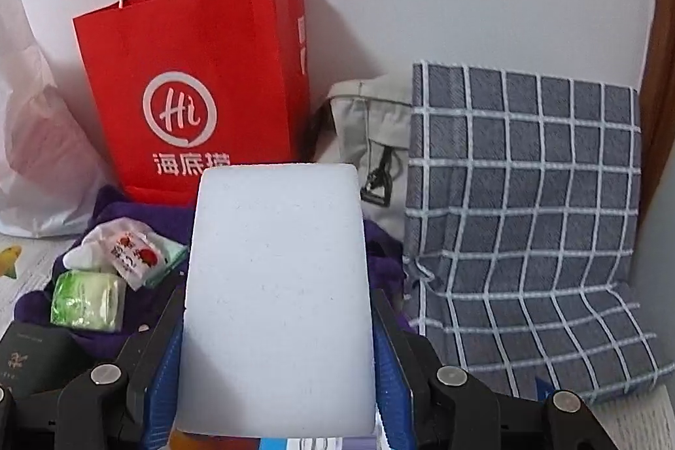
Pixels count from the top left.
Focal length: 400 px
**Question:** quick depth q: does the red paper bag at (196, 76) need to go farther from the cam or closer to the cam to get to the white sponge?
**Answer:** Closer.

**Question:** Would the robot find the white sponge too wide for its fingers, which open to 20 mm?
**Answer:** Yes.

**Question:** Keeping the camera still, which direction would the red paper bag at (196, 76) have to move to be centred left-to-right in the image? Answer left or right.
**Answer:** Right.

